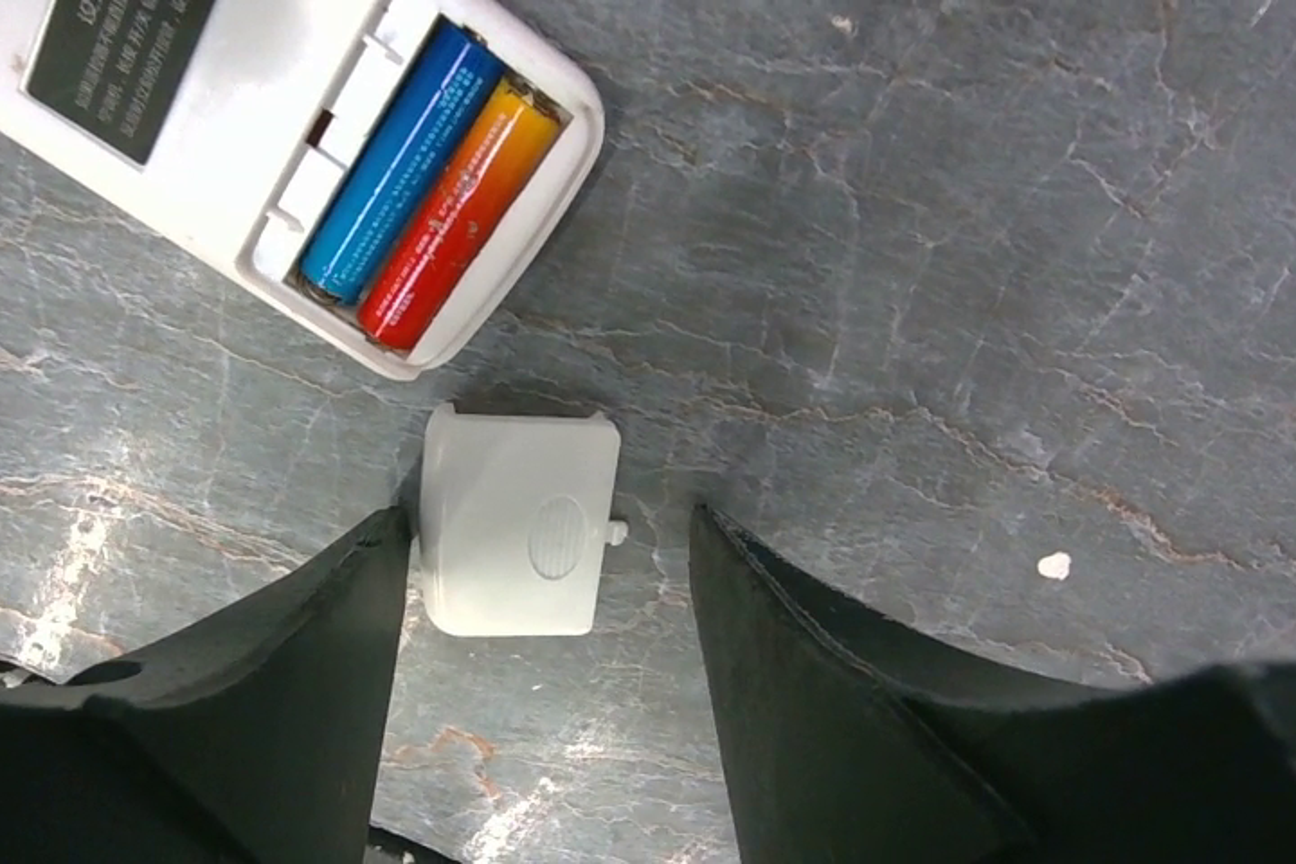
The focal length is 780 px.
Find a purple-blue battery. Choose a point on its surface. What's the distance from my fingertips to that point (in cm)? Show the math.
Where the fingertips would meet: at (546, 524), depth: about 14.9 cm
Purple-blue battery: at (454, 72), depth: about 10.4 cm
Ahead = object depth - fingertip depth = 10.4 - 14.9 = -4.5 cm
Right of the fingertips: about -1.2 cm
Down from the fingertips: about -6.6 cm
Straight-line distance = sqrt(ahead^2 + right^2 + down^2) = sqrt((-4.5)^2 + (-1.2)^2 + (-6.6)^2) = 8.1 cm
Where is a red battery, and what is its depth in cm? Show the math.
Position in the image: (512, 134)
Edge pixels: (378, 340), (537, 95)
Size in the image = sqrt((537 - 378)^2 + (340 - 95)^2) = 292 px
Physical size: about 4.3 cm
Distance from the camera = focal length * physical size / size in the image = 780 * 4.3 / 292 = 11.5 cm
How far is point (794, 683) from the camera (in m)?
0.084
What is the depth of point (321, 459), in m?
0.148
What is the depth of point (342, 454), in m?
0.147
